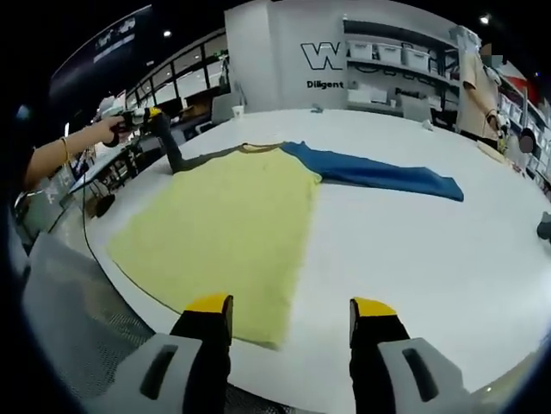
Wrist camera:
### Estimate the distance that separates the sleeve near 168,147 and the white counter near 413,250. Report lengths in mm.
Around 566 millimetres.

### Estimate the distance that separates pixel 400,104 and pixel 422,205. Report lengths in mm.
Around 2059 millimetres.

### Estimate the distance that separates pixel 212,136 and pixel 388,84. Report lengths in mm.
Around 2529 millimetres.

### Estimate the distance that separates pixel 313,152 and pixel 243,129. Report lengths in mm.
Around 450 millimetres.

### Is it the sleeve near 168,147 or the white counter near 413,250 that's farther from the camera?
The sleeve.

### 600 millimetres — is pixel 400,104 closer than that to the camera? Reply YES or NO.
NO.

